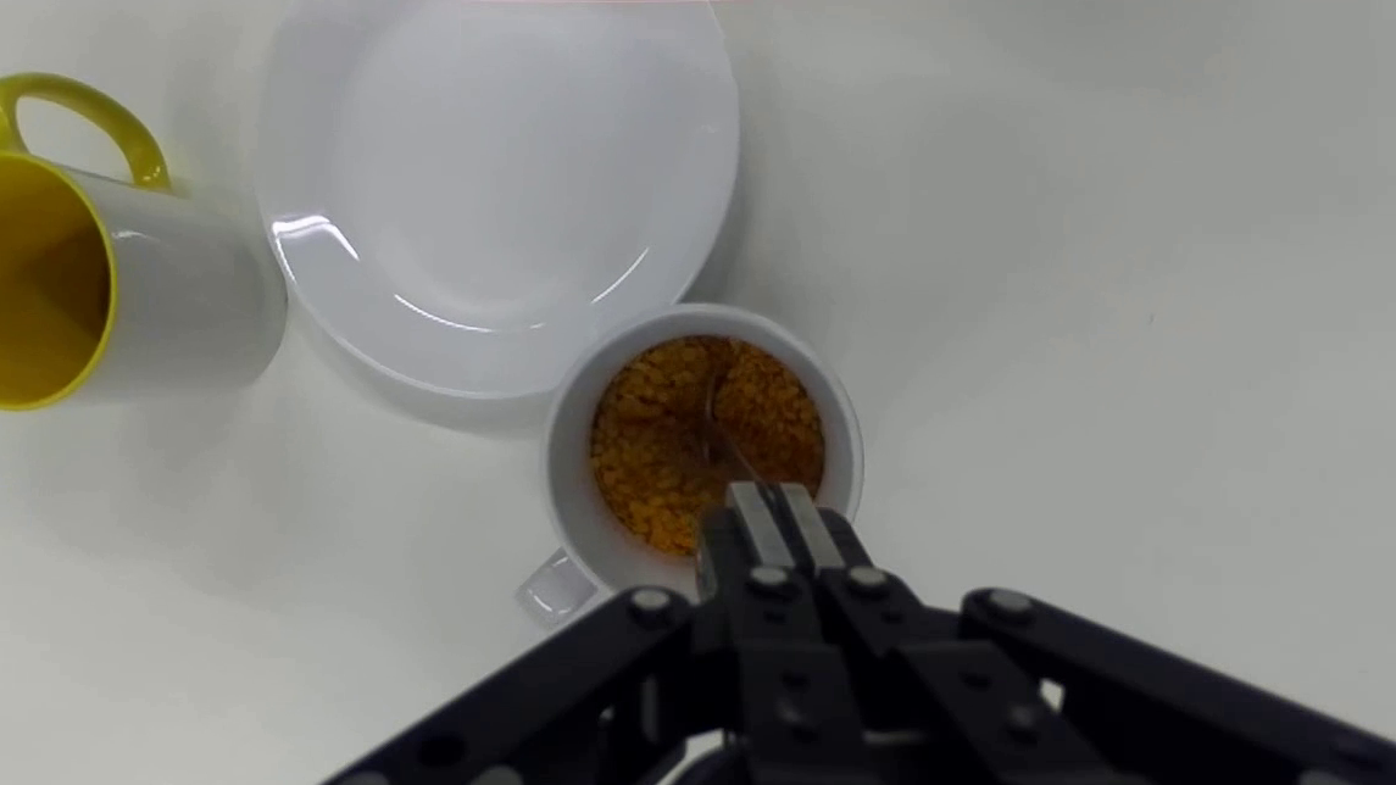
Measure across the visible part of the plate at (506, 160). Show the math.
Real size ≈ 18.9 cm
Edge pixels: (265, 213), (728, 213)
Apparent size = 728 − 265 = 463 px
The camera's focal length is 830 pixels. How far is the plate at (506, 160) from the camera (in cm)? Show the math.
Depth = focal length × real size / apparent size = 830 × 18.9 / 463 = 33.9 cm
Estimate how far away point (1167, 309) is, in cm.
29.2
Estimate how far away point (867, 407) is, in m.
0.312
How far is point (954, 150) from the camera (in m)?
0.300
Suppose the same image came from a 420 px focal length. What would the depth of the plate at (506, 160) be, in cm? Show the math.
Depth = focal length × real size / apparent size = 420 × 18.9 / 463 = 17.1 cm
